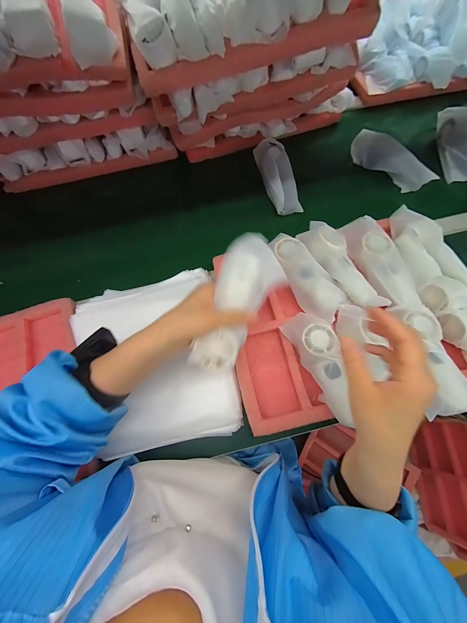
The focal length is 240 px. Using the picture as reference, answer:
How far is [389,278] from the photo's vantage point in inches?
16.51

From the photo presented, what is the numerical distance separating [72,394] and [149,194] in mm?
593

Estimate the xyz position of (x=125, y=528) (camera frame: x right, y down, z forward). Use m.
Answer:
(-0.093, 0.187, 0.209)

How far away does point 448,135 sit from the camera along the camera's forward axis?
0.590 m

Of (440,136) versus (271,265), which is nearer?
(271,265)

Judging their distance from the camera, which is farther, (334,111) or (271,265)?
(334,111)

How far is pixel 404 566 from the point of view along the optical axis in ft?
0.677

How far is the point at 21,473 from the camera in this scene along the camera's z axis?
23.9 cm

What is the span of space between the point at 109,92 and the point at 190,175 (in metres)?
0.237

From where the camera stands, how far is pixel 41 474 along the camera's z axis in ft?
0.825

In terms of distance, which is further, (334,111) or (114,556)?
(334,111)

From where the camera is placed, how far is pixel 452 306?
38.4cm

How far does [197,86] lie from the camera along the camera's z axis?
0.489 metres

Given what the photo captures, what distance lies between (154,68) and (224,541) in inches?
28.15

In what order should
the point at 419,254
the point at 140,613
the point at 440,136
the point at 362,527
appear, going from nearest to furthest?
the point at 140,613 < the point at 362,527 < the point at 419,254 < the point at 440,136

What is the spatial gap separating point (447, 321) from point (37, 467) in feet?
1.975

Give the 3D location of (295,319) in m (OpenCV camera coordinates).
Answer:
(0.103, 0.013, 0.405)

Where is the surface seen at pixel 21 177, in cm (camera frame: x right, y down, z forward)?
(-53.1, -33.7, 60.6)

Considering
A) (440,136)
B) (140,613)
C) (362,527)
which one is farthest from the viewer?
(440,136)

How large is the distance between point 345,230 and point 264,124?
1.192 ft

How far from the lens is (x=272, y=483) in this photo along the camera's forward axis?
0.924ft

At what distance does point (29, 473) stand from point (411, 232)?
643 mm

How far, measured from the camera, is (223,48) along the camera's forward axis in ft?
1.417
